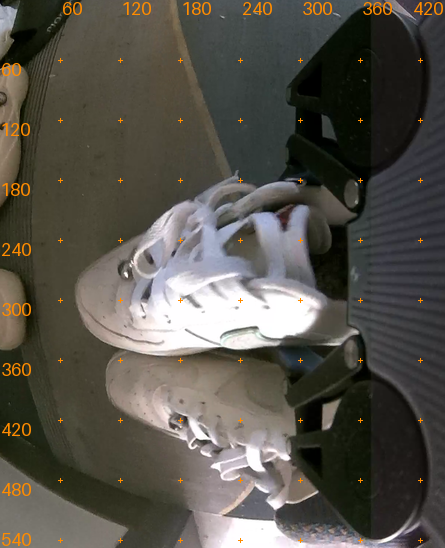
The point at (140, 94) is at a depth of 0.24 m.
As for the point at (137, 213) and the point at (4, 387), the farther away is the point at (4, 387).
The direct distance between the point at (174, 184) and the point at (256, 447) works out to 0.23 m.
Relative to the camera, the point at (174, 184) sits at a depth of 0.25 m.
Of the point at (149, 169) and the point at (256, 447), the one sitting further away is the point at (149, 169).
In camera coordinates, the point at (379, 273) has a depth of 0.05 m.
